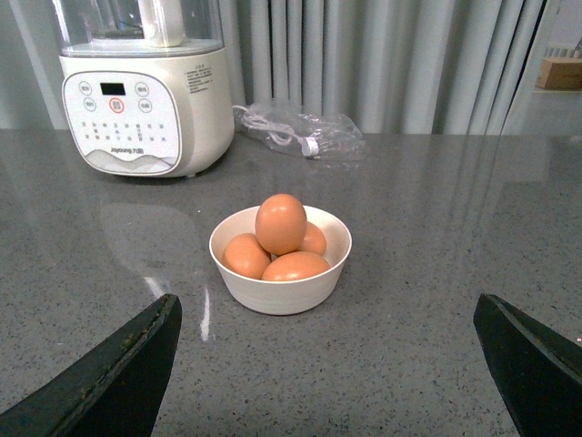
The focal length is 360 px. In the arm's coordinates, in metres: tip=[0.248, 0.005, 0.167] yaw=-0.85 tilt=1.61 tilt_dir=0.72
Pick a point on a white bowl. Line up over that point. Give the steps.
White bowl: at (272, 296)
Where the gripper would land: below the picture
Error right in the picture ~ -0.026 m
Error up in the picture ~ 0.136 m
Picture right, in the arm's axes = (cos(yaw), sin(yaw)) = (cos(-0.85), sin(-0.85)) = (0.660, -0.751)
Picture up, in the arm's axes = (-sin(yaw), cos(yaw)) = (0.751, 0.660)
Move = error right * picture right + error up * picture up = -0.026 * (0.660, -0.751) + 0.136 * (0.751, 0.660) = (0.085, 0.109) m
Goal = tip + move = (0.248, 0.005) + (0.085, 0.109) = (0.333, 0.114) m
Distance to move = sqrt(0.085**2 + 0.109**2) = 0.138 m
Already lined up (within 0.02 m)? 0.138 >= 0.02, so no
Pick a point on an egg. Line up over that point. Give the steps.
Egg: at (282, 224)
Where the gripper would land: below the picture
Error right in the picture ~ -0.017 m
Error up in the picture ~ 0.171 m
Picture right, in the arm's axes = (cos(yaw), sin(yaw)) = (cos(-0.85), sin(-0.85)) = (0.660, -0.751)
Picture up, in the arm's axes = (-sin(yaw), cos(yaw)) = (0.751, 0.660)
Move = error right * picture right + error up * picture up = -0.017 * (0.660, -0.751) + 0.171 * (0.751, 0.660) = (0.117, 0.126) m
Goal = tip + move = (0.248, 0.005) + (0.117, 0.126) = (0.365, 0.131) m
Distance to move = sqrt(0.117**2 + 0.126**2) = 0.172 m
Already lined up (within 0.02 m)? 0.172 >= 0.02, so no
